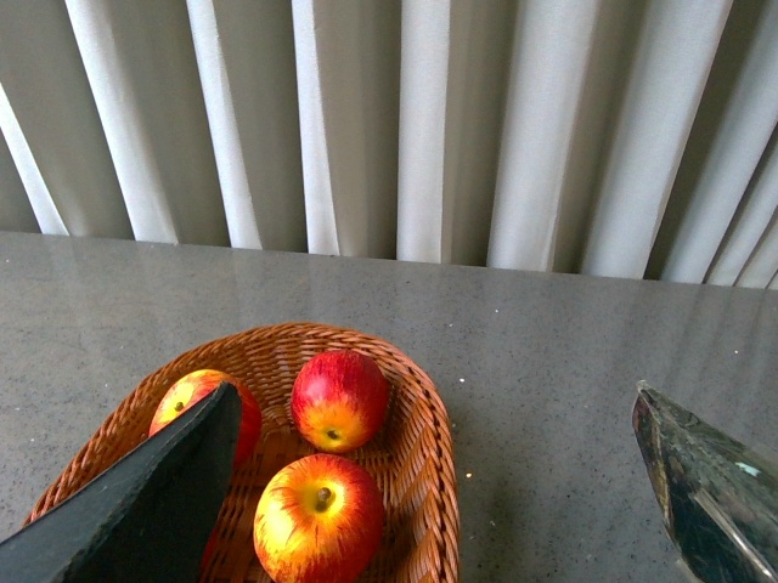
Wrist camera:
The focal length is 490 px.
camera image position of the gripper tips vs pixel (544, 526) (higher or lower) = higher
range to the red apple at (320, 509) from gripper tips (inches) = 7
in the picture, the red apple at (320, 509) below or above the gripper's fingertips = below
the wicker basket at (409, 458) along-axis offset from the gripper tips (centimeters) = 16
